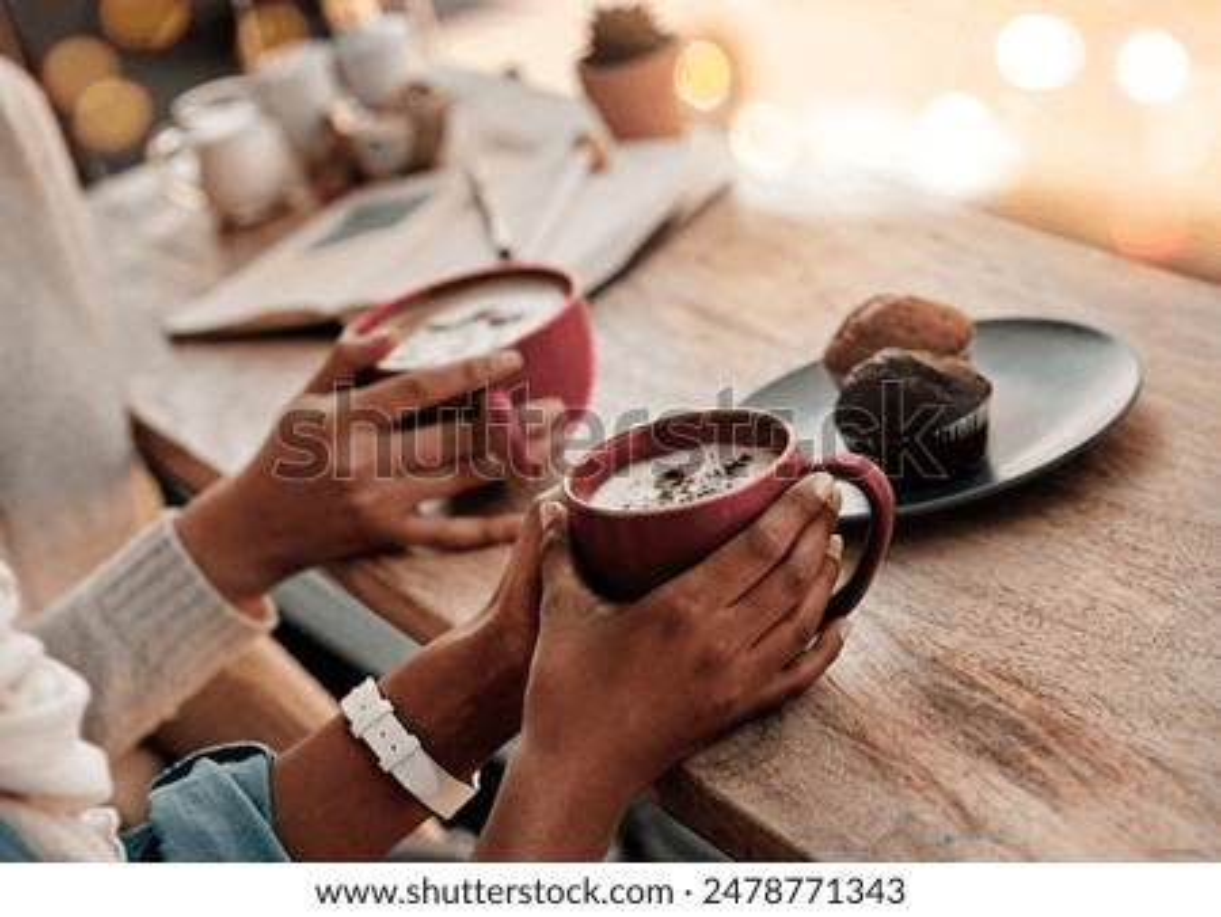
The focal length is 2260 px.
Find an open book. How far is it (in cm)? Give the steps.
Location: (454, 223)
Edge pixels: (172, 310), (720, 137)
Size in the image = √((720 - 172)² + (310 - 137)²) = 575 px
Real size ≈ 37.1 cm
Distance from the camera = focal length · real size / size in the image = 2260 · 37.1 / 575 = 145.8 cm
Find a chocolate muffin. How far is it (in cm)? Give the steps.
Location: (915, 416)
Edge pixels: (839, 397), (986, 432)
Size in the image = √((986 - 839)² + (432 - 397)²) = 151 px
Real size ≈ 6.8 cm
Distance from the camera = focal length · real size / size in the image = 2260 · 6.8 / 151 = 101.8 cm
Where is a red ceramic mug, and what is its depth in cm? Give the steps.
Location: (701, 497)
Edge pixels: (565, 503), (891, 489)
Size in the image = √((891 - 565)² + (503 - 489)²) = 326 px
Real size ≈ 13.4 cm
Distance from the camera = focal length · real size / size in the image = 2260 · 13.4 / 326 = 92.9 cm
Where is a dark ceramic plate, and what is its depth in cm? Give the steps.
Location: (1024, 405)
Edge pixels: (750, 405), (1138, 381)
Size in the image = √((1138 - 750)² + (405 - 381)²) = 389 px
Real size ≈ 18.4 cm
Distance from the camera = focal length · real size / size in the image = 2260 · 18.4 / 389 = 106.9 cm
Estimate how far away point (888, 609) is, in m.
0.98
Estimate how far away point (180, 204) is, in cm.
171.5
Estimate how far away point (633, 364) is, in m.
1.26
